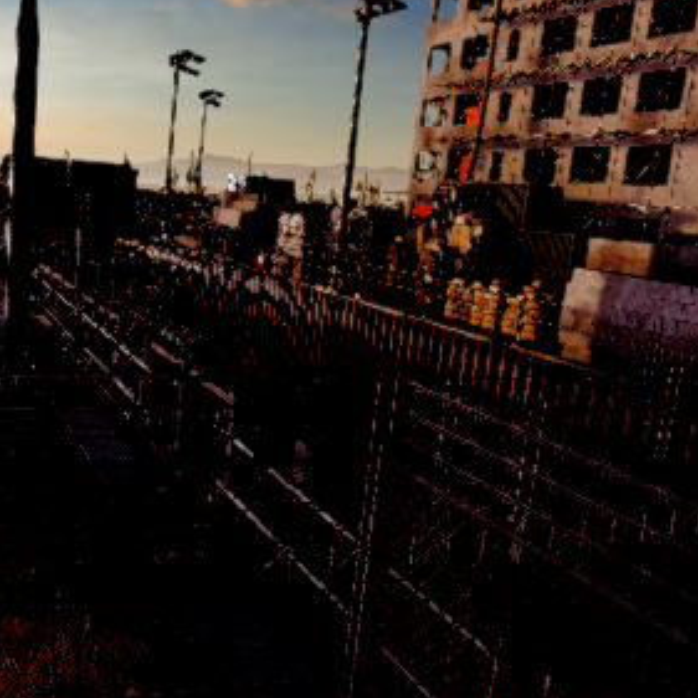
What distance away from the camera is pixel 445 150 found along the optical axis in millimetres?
62316

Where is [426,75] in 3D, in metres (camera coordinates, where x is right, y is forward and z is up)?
(5.53, 64.29, 21.60)

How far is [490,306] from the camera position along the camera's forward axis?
24.0 metres

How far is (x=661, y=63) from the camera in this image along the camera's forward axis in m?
47.0

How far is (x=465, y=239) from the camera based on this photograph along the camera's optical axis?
27.3 m

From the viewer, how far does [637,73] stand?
48.3 m

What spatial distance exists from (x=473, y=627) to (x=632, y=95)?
3748 cm

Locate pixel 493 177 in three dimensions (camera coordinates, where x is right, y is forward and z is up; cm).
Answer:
(979, 6017, 1248)

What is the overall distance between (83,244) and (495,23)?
100 ft

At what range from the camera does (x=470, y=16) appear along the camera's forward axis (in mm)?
59884

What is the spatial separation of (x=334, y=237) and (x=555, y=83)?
20948 millimetres

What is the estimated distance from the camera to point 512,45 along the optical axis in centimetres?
5381

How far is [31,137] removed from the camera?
37.2 feet

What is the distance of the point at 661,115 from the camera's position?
47.0 meters

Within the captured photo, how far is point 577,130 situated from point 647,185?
5198mm

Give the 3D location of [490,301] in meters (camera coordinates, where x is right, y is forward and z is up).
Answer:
(3.80, 23.97, 1.40)
